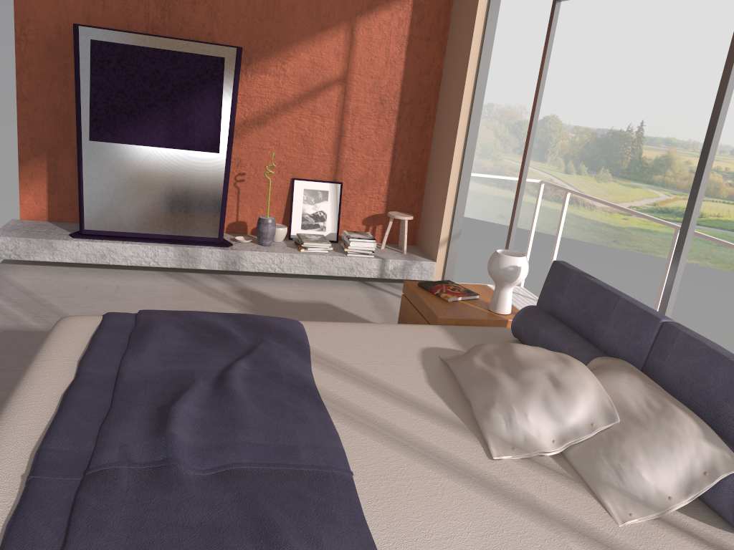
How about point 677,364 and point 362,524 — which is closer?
point 362,524

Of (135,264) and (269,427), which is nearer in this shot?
(269,427)

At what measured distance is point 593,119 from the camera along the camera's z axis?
2051cm

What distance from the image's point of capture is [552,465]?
6.82 ft

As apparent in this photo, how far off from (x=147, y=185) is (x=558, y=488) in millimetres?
4053

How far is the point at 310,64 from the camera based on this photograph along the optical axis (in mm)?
5450

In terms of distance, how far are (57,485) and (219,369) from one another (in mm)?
781

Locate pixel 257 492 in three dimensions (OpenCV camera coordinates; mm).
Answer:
(-294, 585, 1709)

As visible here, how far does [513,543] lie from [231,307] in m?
3.35

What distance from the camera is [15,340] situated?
12.3 ft

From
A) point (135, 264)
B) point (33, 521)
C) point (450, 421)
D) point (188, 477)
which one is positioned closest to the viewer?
point (33, 521)

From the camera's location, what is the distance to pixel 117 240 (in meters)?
5.03

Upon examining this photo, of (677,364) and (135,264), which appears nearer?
(677,364)

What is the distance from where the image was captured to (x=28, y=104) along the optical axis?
5.04 metres

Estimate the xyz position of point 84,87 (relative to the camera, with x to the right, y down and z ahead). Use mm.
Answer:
(-2101, -1398, 4723)

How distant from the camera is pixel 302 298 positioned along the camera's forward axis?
16.7 ft

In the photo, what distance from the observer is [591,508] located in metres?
1.88

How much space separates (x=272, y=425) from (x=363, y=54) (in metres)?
4.24

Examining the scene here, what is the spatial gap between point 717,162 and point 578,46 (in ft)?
18.2

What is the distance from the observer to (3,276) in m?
4.72

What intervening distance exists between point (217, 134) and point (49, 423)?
11.4 feet

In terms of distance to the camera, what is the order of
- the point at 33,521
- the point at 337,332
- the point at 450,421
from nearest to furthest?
the point at 33,521 → the point at 450,421 → the point at 337,332

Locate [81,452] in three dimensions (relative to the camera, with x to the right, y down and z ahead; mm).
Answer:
(-809, 504, 1800)
